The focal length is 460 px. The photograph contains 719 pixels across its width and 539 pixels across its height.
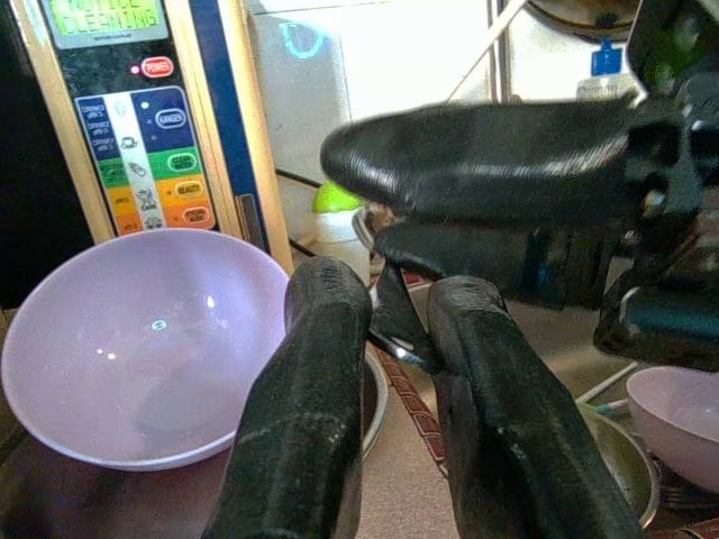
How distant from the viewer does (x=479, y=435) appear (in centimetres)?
6.2

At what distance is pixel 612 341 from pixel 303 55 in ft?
1.48

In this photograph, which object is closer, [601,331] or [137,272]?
[601,331]

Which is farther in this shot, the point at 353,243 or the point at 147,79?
the point at 353,243

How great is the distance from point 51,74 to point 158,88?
62mm

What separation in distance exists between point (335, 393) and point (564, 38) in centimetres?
59.5

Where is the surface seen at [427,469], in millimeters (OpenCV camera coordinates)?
(33, 96, 220)

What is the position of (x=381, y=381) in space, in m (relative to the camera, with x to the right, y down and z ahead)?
(0.013, 0.068, 0.282)

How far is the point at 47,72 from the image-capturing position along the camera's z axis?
27.7 centimetres

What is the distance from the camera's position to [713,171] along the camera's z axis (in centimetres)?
8.9

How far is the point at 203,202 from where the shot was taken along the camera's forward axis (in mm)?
320

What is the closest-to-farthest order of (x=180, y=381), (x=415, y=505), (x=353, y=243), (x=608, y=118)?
1. (x=608, y=118)
2. (x=415, y=505)
3. (x=180, y=381)
4. (x=353, y=243)

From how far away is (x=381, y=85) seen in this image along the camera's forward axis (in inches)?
19.26

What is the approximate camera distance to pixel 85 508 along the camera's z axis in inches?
8.58

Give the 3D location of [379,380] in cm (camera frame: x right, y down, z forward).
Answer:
(1.2, 6.7, 28.4)

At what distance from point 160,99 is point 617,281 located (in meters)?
0.30

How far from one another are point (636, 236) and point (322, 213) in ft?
1.07

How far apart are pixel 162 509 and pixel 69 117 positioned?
243 mm

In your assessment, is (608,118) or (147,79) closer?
(608,118)

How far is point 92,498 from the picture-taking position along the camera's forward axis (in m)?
0.22

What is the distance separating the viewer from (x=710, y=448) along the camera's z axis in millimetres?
309

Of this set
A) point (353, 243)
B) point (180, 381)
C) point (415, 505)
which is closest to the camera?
point (415, 505)

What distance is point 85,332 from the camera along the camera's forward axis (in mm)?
245
